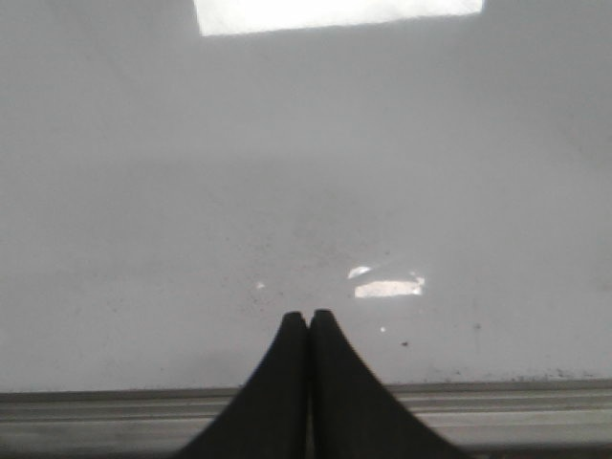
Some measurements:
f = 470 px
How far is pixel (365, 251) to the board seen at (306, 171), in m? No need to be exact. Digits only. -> 0.03
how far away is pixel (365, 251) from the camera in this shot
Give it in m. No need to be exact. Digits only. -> 0.16
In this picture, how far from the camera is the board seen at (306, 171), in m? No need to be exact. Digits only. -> 0.16
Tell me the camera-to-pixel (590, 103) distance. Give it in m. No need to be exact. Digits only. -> 0.16
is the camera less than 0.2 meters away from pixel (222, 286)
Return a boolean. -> true
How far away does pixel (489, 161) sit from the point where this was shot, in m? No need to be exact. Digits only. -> 0.16
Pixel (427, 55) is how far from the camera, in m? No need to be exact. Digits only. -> 0.16
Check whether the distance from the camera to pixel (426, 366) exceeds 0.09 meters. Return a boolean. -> true
